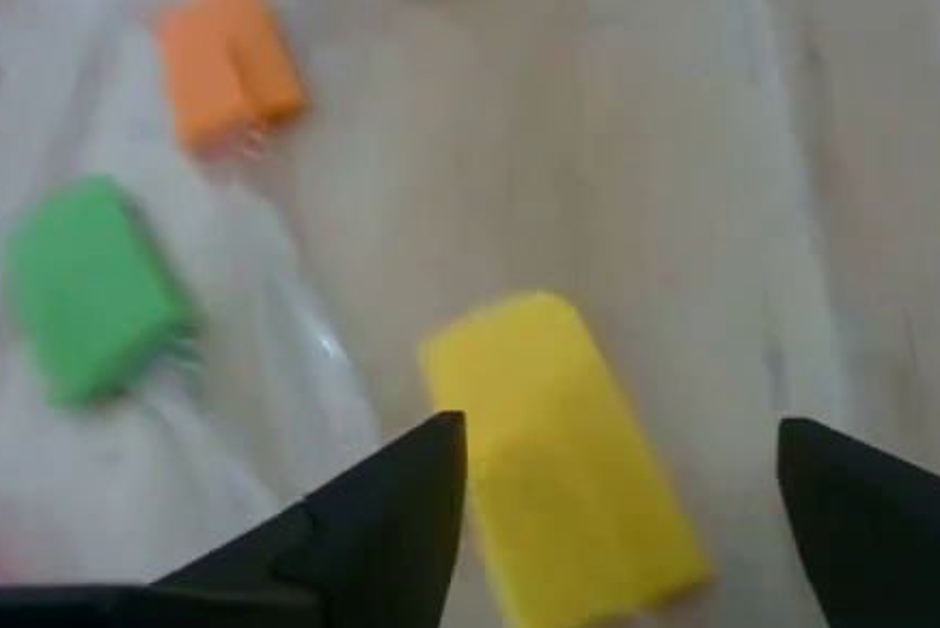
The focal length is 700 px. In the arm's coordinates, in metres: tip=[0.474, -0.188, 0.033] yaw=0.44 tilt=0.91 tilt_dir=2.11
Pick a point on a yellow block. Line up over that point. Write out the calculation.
Yellow block: at (559, 469)
Going straight down, the gripper lands at: (627, 457)
Offset right in the image ≈ -0.012 m
Offset up in the image ≈ -0.001 m
Image right, in the arm's axes = (cos(yaw), sin(yaw)) = (cos(0.44), sin(0.44)) = (0.905, 0.426)
Image up, in the arm's axes = (-sin(yaw), cos(yaw)) = (-0.426, 0.905)
Move = offset right * image right + offset up * image up = -0.012 * (0.905, 0.426) + (-0.001) * (-0.426, 0.905) = (-0.010, -0.006) m
New position = tip + move = (0.474, -0.188) + (-0.010, -0.006) = (0.464, -0.194) m
Distance to move = sqrt((-0.010)^2 + (-0.006)^2) = 0.012 m
Already lined up (within 0.02 m)? 0.012 < 0.02, so yes
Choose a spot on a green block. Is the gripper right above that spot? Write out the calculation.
Green block: at (93, 285)
Going straight down, the gripper lands at: (627, 457)
Offset right in the image ≈ -0.115 m
Offset up in the image ≈ 0.045 m
Image right, in the arm's axes = (cos(yaw), sin(yaw)) = (cos(0.44), sin(0.44)) = (0.905, 0.426)
Image up, in the arm's axes = (-sin(yaw), cos(yaw)) = (-0.426, 0.905)
Move = offset right * image right + offset up * image up = -0.115 * (0.905, 0.426) + 0.045 * (-0.426, 0.905) = (-0.123, -0.008) m
New position = tip + move = (0.474, -0.188) + (-0.123, -0.008) = (0.351, -0.196) m
Distance to move = sqrt((-0.123)^2 + (-0.008)^2) = 0.123 m
Lined up (within 0.02 m)? 0.123 >= 0.02, so no
